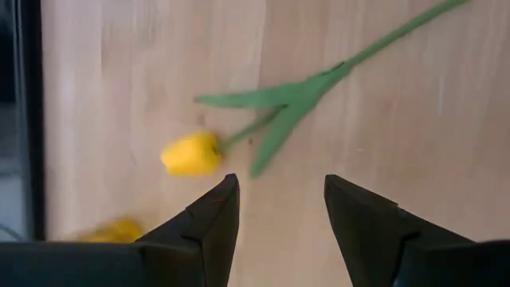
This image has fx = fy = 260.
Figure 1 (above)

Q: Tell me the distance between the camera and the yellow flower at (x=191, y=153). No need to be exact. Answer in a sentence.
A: The estimated depth of the yellow flower at (x=191, y=153) from the camera is 21 centimeters.
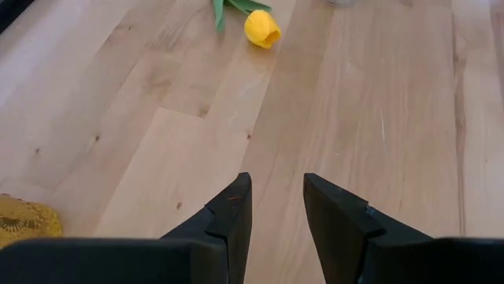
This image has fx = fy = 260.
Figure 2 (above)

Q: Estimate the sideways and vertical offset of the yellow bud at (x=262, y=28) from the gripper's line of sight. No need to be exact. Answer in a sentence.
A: Lining up the fingers on the yellow bud at (x=262, y=28) means moving them 0 centimeters to the left and 8 centimeters up.
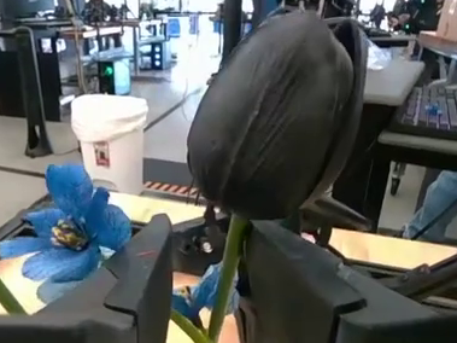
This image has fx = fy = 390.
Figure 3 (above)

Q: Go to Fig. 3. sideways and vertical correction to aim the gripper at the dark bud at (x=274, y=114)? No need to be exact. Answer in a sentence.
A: The horizontal and vertical correction to target the dark bud at (x=274, y=114) is 1 centimeter to the right and 4 centimeters up.
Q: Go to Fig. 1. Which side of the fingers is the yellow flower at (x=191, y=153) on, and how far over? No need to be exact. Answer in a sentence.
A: The sideways correction needed to align the end effector with the yellow flower at (x=191, y=153) is 6 centimeters to the left.
